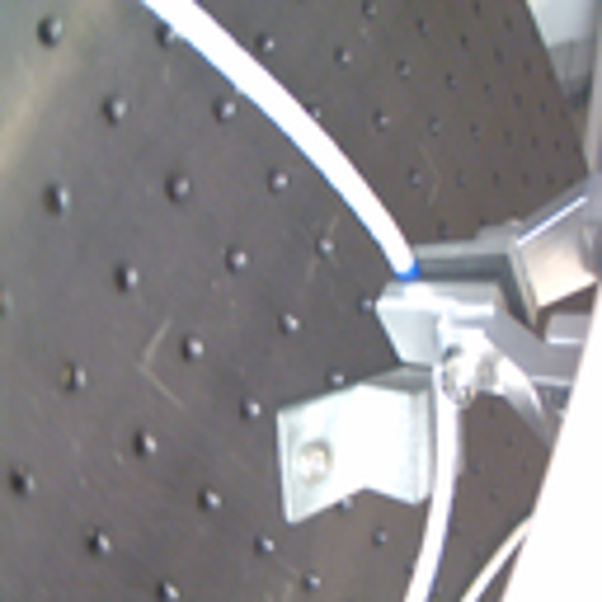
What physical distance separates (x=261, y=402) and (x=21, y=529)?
0.08m

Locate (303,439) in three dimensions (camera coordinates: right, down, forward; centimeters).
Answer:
(0.2, 3.3, 16.3)

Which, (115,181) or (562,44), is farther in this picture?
(562,44)

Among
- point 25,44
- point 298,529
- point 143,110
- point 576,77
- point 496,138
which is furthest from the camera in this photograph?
point 576,77

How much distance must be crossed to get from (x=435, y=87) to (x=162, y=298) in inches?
5.67

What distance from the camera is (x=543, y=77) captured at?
28.2cm

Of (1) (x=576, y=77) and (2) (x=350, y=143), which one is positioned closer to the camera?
(2) (x=350, y=143)

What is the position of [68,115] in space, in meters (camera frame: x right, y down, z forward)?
(-0.061, -0.038, 0.120)

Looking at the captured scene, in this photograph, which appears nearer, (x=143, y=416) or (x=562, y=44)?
(x=143, y=416)

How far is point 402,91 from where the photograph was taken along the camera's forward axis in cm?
19.8

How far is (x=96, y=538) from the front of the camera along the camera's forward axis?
128 millimetres

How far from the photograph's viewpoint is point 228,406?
15.0cm

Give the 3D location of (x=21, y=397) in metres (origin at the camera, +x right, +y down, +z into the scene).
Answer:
(-0.070, 0.018, 0.114)

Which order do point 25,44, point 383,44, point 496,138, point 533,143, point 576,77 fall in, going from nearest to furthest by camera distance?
point 25,44
point 383,44
point 496,138
point 533,143
point 576,77

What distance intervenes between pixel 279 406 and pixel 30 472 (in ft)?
0.26

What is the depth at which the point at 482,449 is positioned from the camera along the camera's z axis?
0.768 ft

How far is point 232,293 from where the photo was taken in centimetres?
15.1

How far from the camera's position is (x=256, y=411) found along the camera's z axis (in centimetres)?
15.6

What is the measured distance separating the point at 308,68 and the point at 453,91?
0.09 metres

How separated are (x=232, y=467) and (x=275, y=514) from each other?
21 millimetres

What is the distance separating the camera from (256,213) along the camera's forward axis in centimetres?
15.6

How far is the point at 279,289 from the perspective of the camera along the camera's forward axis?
161mm

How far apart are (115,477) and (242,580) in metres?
0.05
